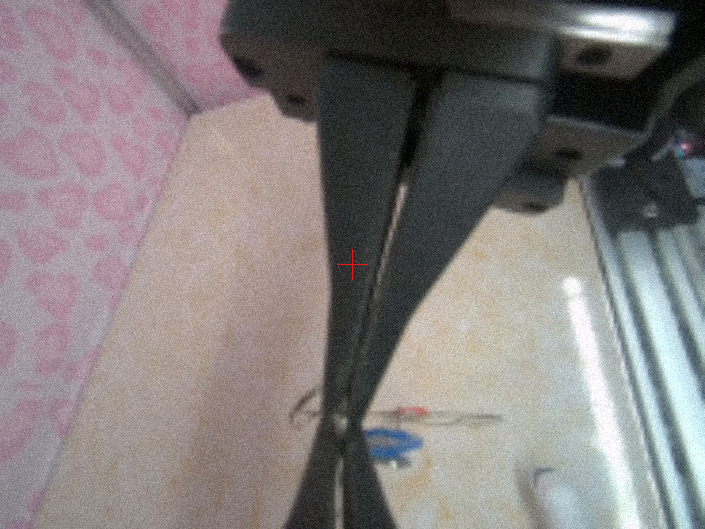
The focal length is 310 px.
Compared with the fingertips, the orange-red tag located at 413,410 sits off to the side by 83 mm to the right.
